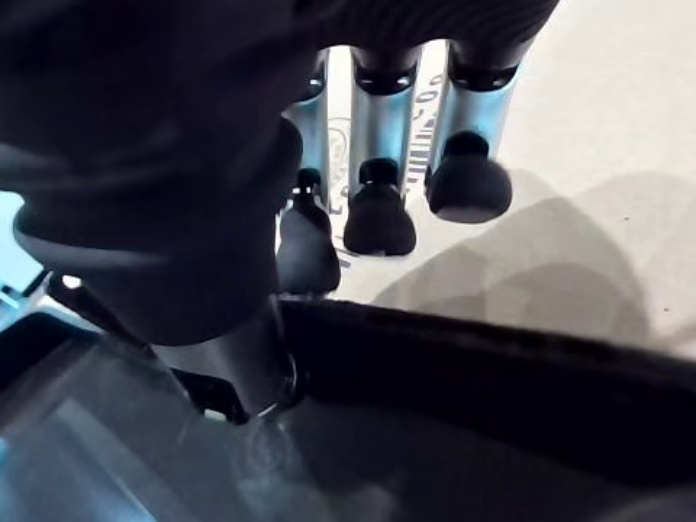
From the look of it, point (21, 405) is 19cm from the camera.
From the look of it, point (672, 12) is 15cm from the camera.
From the look of it, point (251, 353) is 8cm from the camera.
